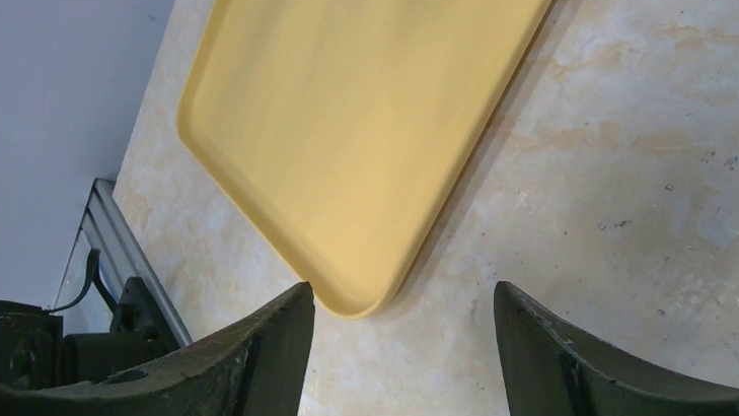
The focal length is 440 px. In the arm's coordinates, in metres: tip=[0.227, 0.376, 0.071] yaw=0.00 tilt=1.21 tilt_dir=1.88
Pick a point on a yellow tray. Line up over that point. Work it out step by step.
Yellow tray: pixel (351, 75)
Spot straight below the gripper: (486, 301)
Offset right in the image ≈ -0.081 m
Offset up in the image ≈ 0.137 m
Image right, in the arm's axes = (cos(yaw), sin(yaw)) = (cos(0.00), sin(0.00)) = (1.000, 0.000)
Image up, in the arm's axes = (-sin(yaw), cos(yaw)) = (0.000, 1.000)
Move = offset right · image right + offset up · image up = -0.081 · (1.000, 0.000) + 0.137 · (0.000, 1.000) = (-0.081, 0.137) m
Goal = tip + move = (0.227, 0.376) + (-0.081, 0.137) = (0.146, 0.513) m
Distance to move = √((-0.081)² + 0.137²) = 0.159 m
Already lined up (within 0.02 m)? 0.159 ≥ 0.02, so no
